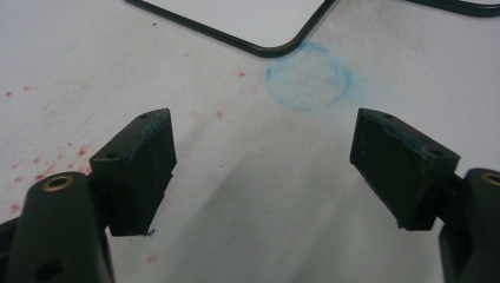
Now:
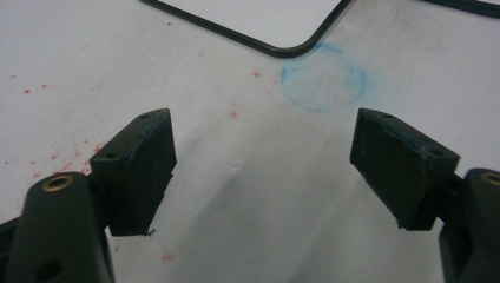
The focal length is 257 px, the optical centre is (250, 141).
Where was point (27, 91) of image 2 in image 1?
[9, 93]
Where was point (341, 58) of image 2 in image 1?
[325, 57]
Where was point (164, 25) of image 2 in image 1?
[149, 25]
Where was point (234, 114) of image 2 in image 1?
[219, 114]
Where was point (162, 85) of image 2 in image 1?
[147, 86]
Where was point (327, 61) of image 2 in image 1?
[311, 60]
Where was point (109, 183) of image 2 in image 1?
on the gripper
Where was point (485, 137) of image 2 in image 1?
[464, 133]
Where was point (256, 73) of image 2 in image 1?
[241, 73]
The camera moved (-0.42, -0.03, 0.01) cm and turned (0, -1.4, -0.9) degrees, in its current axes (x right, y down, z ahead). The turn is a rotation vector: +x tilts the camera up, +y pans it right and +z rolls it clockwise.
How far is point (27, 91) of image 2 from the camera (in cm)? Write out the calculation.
In image 1: (9, 93)
Lens distortion: small
Without the rotation = (9, 93) rotated by (0, 1.4, 0.9) degrees = (21, 90)
Parallax in x = 21 − 27 = -6 px, too small to triangulate
Estimated depth ≈ 17.2 cm
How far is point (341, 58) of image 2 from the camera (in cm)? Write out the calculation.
In image 1: (325, 57)
Lens distortion: small
Without the rotation = (325, 57) rotated by (0, 1.4, 0.9) degrees = (333, 58)
Parallax in x = 333 − 341 = -8 px, too small to triangulate
Estimated depth ≈ 14.4 cm
